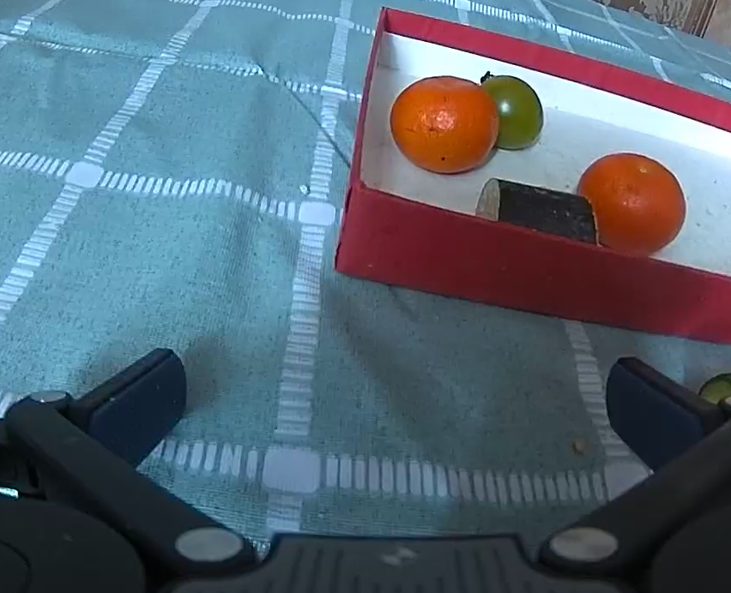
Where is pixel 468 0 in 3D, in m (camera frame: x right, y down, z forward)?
(0.088, -0.253, 0.502)

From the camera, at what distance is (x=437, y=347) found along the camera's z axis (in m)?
0.193

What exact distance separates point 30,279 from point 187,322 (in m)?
0.052

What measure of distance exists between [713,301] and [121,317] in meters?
0.192

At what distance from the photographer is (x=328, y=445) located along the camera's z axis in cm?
15.9

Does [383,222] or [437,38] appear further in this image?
[437,38]

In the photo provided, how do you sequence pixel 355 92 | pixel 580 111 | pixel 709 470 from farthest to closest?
pixel 580 111
pixel 355 92
pixel 709 470

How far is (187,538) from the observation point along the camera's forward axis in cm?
6.6

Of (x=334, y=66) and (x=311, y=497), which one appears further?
(x=334, y=66)

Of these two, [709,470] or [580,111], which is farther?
[580,111]

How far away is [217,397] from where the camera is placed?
0.534 feet

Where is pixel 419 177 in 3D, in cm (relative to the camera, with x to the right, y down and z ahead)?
(2.2, -4.9, 26.1)

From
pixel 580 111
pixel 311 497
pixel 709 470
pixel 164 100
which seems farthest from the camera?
pixel 580 111

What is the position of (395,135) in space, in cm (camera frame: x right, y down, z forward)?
(1.2, -6.5, 25.3)

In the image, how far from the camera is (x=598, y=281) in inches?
7.77

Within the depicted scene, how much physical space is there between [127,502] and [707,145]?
1.280 feet

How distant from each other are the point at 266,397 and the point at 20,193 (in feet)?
0.391

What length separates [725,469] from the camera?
2.97 inches

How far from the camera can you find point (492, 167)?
277 millimetres

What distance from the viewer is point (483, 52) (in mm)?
333

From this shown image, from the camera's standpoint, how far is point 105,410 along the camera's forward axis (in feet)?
0.352

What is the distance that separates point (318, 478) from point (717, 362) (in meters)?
0.153

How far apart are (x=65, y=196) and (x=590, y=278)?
0.593 feet
